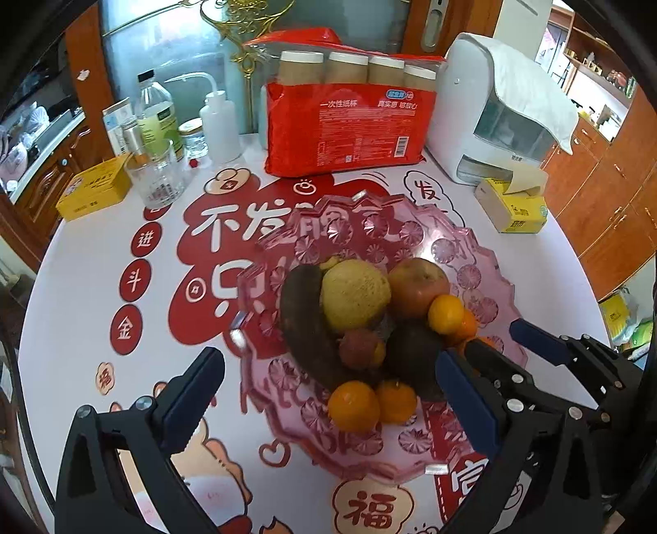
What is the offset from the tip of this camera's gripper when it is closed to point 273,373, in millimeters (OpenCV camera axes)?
(-39, 36, 46)

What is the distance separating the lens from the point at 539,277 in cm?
32.4

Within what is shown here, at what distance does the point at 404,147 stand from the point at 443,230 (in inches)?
8.02

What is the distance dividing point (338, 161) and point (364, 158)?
1.80 inches

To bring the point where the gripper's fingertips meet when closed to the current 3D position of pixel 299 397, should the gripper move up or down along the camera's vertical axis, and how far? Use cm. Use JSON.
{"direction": "down", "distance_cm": 5.5}

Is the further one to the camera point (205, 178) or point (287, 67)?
point (205, 178)

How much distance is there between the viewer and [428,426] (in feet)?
0.571

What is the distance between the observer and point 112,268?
261 mm

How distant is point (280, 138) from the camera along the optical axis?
30.4cm

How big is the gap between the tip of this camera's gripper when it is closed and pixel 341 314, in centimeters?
7.1

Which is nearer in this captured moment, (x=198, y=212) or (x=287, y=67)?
(x=287, y=67)

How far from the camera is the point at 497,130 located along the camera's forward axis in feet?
0.976

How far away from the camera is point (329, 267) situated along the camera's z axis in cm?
22.9

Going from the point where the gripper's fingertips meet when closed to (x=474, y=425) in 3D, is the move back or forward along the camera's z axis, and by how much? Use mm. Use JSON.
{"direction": "back", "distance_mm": 63}

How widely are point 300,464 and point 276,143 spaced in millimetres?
381

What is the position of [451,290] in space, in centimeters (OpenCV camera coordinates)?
(14.1, 1.3, 26.2)

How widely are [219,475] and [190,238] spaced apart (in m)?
0.281

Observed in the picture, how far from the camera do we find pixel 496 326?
215 mm

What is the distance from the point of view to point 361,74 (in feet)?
0.855

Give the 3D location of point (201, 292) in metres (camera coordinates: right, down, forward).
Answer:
(-0.142, 0.015, 0.261)

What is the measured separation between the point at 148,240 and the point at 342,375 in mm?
311

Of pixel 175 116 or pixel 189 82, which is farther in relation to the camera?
pixel 175 116

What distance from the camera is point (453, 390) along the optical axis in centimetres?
8.9

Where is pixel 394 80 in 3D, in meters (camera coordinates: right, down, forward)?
(0.101, -0.294, 0.280)

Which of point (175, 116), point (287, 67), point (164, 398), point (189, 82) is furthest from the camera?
point (175, 116)

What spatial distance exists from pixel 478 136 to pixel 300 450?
0.486 metres

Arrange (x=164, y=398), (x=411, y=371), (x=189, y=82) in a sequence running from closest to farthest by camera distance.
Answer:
(x=164, y=398) → (x=411, y=371) → (x=189, y=82)
